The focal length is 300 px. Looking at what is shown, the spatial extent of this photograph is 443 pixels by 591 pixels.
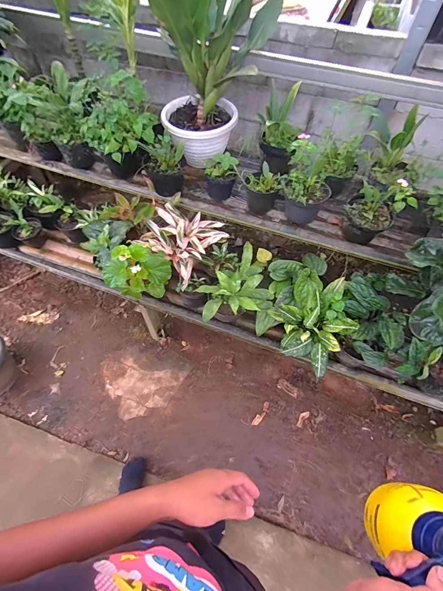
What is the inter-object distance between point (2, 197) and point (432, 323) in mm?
1864

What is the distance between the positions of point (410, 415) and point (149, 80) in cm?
246.7

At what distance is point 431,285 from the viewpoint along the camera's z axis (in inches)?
40.02

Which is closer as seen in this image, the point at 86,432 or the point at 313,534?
the point at 313,534

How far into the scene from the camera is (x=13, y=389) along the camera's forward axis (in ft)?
5.08

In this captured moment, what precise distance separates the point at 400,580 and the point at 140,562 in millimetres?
293

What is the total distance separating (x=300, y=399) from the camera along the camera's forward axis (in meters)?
1.54

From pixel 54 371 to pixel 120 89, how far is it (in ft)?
4.54

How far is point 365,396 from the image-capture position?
1.60m

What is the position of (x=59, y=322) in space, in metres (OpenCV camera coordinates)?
(-0.982, 0.162, 1.804)

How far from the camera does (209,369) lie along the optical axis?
1630 millimetres

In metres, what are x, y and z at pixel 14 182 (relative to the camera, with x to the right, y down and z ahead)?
(-1.037, -0.567, 1.493)

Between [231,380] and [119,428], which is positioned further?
[231,380]

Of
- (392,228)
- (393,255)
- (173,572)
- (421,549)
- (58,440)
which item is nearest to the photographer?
(173,572)

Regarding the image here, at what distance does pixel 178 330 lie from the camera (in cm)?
179.2

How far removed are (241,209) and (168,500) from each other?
1.12 m

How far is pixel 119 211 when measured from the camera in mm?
1276

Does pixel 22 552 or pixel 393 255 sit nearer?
pixel 22 552

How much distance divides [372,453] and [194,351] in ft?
3.27

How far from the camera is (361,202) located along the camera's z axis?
113.6cm

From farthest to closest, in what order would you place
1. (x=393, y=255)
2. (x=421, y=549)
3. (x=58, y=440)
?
(x=58, y=440), (x=393, y=255), (x=421, y=549)

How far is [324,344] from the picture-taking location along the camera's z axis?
109.8cm

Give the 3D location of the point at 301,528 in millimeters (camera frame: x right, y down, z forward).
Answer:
(328, 963, 1229)
